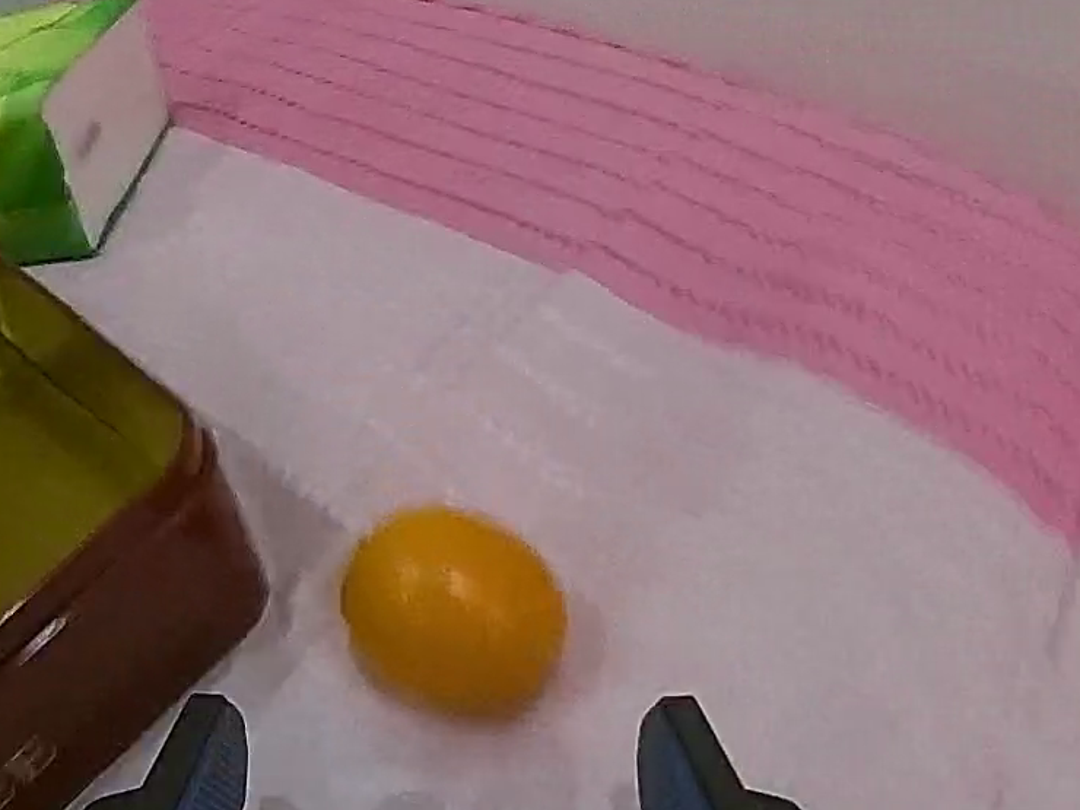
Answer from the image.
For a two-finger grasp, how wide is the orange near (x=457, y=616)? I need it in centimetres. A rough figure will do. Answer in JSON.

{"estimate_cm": 4}

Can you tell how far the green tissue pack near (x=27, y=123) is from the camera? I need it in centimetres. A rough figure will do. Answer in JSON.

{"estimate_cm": 23}

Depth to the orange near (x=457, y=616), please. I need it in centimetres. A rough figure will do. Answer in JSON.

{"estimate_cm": 15}

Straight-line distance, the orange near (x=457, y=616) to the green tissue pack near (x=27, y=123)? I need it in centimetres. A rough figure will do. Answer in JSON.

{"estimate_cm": 19}

